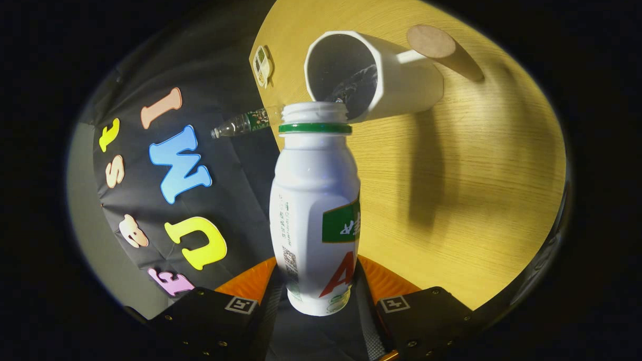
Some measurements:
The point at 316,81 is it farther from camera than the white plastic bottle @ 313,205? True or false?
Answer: True.
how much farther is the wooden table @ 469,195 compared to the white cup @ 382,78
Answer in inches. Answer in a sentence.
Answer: The camera's distance to the wooden table @ 469,195 is greater than its distance to the white cup @ 382,78 by 3.1 inches.
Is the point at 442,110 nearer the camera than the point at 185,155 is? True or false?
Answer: True.
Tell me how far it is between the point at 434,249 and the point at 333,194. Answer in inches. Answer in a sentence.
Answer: The vector from the point at 434,249 to the point at 333,194 has a length of 11.2 inches.
